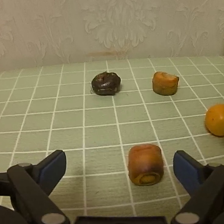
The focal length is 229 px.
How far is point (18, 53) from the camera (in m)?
0.396
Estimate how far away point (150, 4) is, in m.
0.387
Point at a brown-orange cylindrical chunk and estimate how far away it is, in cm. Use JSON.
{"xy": [145, 164], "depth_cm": 17.1}
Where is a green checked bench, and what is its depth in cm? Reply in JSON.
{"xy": [72, 125], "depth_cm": 25.5}
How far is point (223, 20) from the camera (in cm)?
41.7
